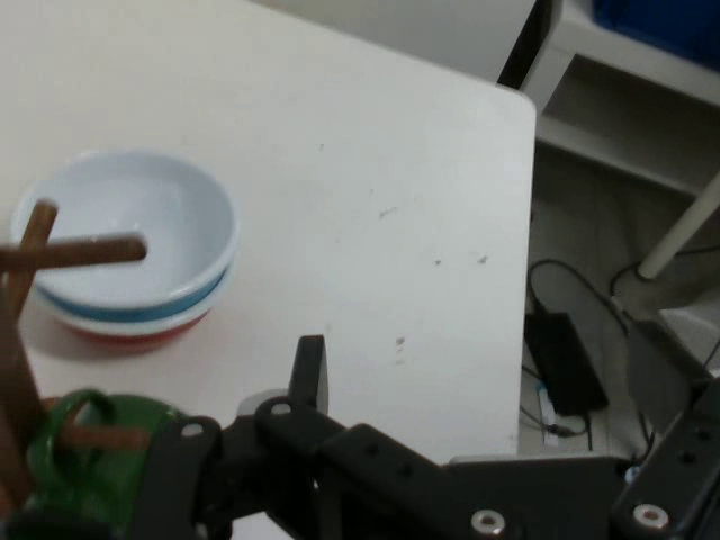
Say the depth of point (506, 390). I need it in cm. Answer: Around 57.4 centimetres.
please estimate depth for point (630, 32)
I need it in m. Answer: Close to 1.163 metres.
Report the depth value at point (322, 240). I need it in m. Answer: I'd say 0.624 metres.
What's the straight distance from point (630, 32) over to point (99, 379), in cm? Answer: Around 104.6 centimetres.
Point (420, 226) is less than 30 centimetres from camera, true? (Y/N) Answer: N
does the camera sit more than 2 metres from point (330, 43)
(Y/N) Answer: N
